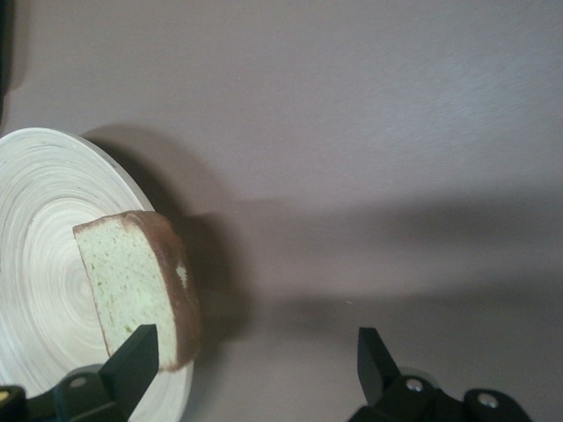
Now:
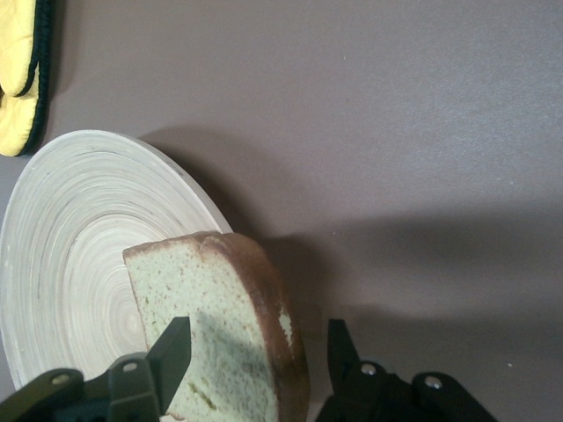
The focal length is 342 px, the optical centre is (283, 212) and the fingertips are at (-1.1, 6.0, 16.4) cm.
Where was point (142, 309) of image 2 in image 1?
[89, 274]
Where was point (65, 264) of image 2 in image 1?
[24, 241]
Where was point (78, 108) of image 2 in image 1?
[30, 104]
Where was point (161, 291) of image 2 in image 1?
[102, 257]
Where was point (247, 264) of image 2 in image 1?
[154, 232]
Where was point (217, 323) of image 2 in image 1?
[138, 276]
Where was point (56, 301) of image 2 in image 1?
[17, 274]
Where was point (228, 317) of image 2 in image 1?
[144, 270]
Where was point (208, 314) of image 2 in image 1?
[132, 270]
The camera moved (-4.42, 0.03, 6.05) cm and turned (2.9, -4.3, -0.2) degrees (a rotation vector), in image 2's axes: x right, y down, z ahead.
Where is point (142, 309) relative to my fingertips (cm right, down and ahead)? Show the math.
Same point in image 1: (89, 274)
Lens distortion: small, but the parallax is too slight for a reliable depth
Depth ~ 21.9 cm
Right of the camera ~ -9.2 cm
Down from the camera ~ 6.3 cm
Offset = (right, down, depth) - fingertips = (-9.2, 6.3, 21.9) - (-1.1, 6.0, 16.4) = (-8.1, 0.3, 5.5) cm
Would closing now pinch that exact spot? no
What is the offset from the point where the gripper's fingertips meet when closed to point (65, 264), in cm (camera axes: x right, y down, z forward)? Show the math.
Same point in image 1: (24, 241)
Lens distortion: small
Corrected for the turn = (24, 241) rotated by (-2.9, 4.3, 0.2) degrees = (61, 256)
Shift in y = 256 - 264 = -8 px, too small to triangulate
Depth ~ 29.4 cm
Right of the camera ~ -19.0 cm
Down from the camera ~ 4.5 cm
Offset = (right, down, depth) - fingertips = (-19.0, 4.5, 29.4) - (-1.1, 6.0, 16.4) = (-17.9, -1.5, 13.0) cm
Would closing now pinch that exact spot? no
